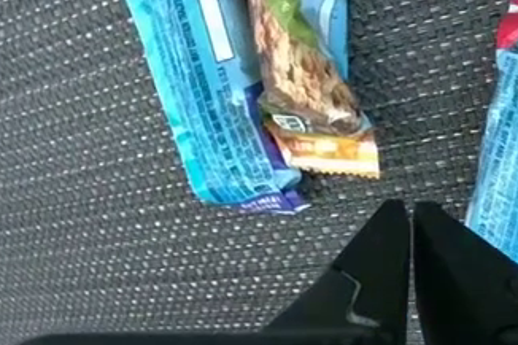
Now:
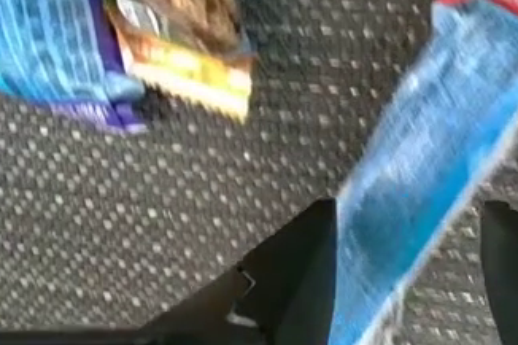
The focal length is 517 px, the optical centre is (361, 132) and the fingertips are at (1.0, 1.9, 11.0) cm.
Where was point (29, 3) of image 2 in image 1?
[218, 136]
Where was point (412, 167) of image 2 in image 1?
[513, 177]
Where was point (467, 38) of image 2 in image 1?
out of view
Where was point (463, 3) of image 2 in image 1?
[514, 45]
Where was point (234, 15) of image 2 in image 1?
[353, 103]
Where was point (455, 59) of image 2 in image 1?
out of view
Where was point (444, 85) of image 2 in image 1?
out of view
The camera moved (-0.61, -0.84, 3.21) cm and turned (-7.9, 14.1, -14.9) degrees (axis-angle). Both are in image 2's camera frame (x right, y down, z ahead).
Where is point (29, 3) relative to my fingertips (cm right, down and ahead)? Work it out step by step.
Match in image 1: (218, 136)
Lens distortion: small
With the camera's turn undone = (218, 136) rotated by (7.9, -14.1, 14.9) degrees = (80, 2)
Disparity in x = 80 − 29 = 51 px
Pixels from centre = 80 − 361 = -281 px
Depth = (focal length × move right − pixels from centre × move ahead) ÷ disparity = (517 × (-0.61) − (-281) × 3.21) ÷ 51 = (-315.37 − (-902.01)) ÷ 51 = 586.64 ÷ 51 = 11.5 cm
Right of the camera = (x − centre x) × depth ÷ focal length = (29 − 361) × 11.5 ÷ 517 = -7.4 cm
Down from the camera = (y − centre y) × depth ÷ focal length = (3 − 132) × 11.5 ÷ 517 = -2.9 cm
Offset = (right, down, depth) − fingertips = (-7.4, -2.9, 11.5) − (1.0, 1.9, 11.0) = (-8.4, -4.8, 0.5) cm
Between the fingers? no
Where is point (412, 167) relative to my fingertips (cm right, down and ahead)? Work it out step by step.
Match in image 1: (513, 177)
Lens distortion: small
With the camera's turn undone = (513, 177) rotated by (7.9, -14.1, 14.9) degrees = (376, 125)
Disparity in y = 125 − 167 = -42 px
Pixels from centre = 125 − 132 = -7 px
Depth = (focal length × move down − pixels from centre × move ahead) ÷ disparity = (517 × (-0.84) − (-7) × 3.21) ÷ (-42) = (-434.28 − (-22.47)) ÷ (-42) = -411.81 ÷ (-42) = 9.8 cm
Right of the camera = (x − centre x) × depth ÷ focal length = (412 − 361) × 9.8 ÷ 517 = 1.0 cm
Down from the camera = (y − centre y) × depth ÷ focal length = (167 − 132) × 9.8 ÷ 517 = 0.7 cm
Offset = (right, down, depth) − fingertips = (1.0, 0.7, 9.8) − (1.0, 1.9, 11.0) = (0.0, -1.2, -1.2) cm
Between the fingers? maybe
